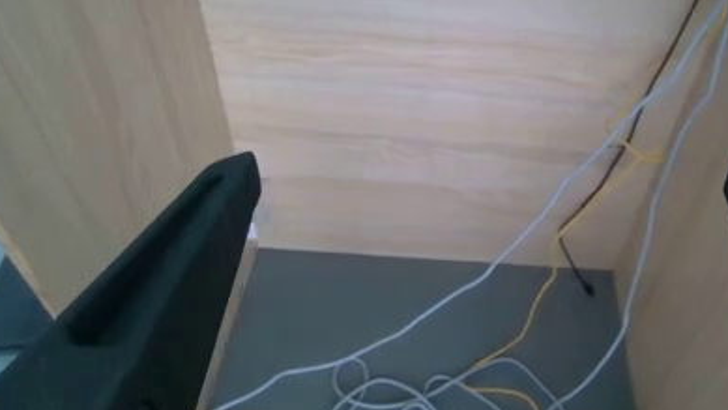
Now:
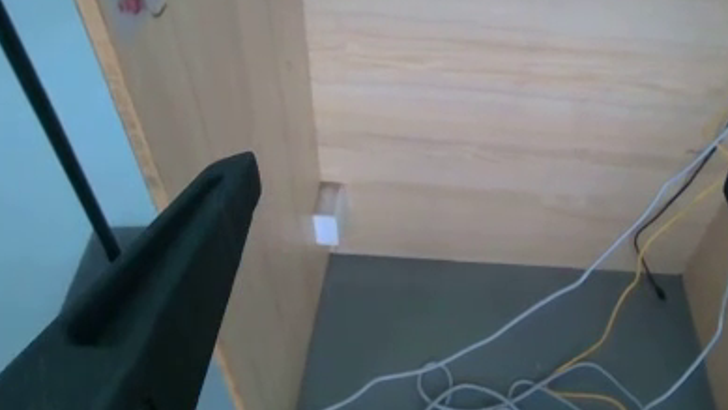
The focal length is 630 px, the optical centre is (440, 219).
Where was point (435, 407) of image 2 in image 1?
[347, 401]
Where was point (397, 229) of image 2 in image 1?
[321, 223]
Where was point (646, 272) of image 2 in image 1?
[571, 267]
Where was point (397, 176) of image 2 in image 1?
[314, 170]
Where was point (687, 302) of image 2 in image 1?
[616, 298]
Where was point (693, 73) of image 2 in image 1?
[596, 67]
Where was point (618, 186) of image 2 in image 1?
[536, 181]
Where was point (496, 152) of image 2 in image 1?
[409, 146]
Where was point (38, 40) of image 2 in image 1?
out of view
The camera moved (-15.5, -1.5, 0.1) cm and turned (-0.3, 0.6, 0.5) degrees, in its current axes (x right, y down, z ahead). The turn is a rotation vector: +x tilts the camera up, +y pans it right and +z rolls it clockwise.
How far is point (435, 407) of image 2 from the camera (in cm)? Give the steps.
Match in image 1: (347, 401)
Lens distortion: small
Without the rotation = (347, 401) rotated by (0.3, -0.6, -0.5) degrees = (342, 399)
Disparity in x = 342 − 435 = -93 px
Pixels from centre = 342 − 440 = -98 px
Depth = (focal length × move right − pixels from centre × move ahead) / disparity = (630 × (-15.5) − (-98) × 0.1) / (-93) = (-9765 − (-9.8)) / (-93) = -9755.2 / (-93) = 104.9 cm
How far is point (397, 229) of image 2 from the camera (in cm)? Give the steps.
Match in image 1: (321, 223)
Lens distortion: small
Without the rotation = (321, 223) rotated by (0.3, -0.6, -0.5) degrees = (314, 221)
Disparity in x = 314 − 397 = -83 px
Pixels from centre = 314 − 440 = -126 px
Depth = (focal length × move right − pixels from centre × move ahead) / disparity = (630 × (-15.5) − (-126) × 0.1) / (-83) = (-9765 − (-12.6)) / (-83) = -9752.4 / (-83) = 117.5 cm
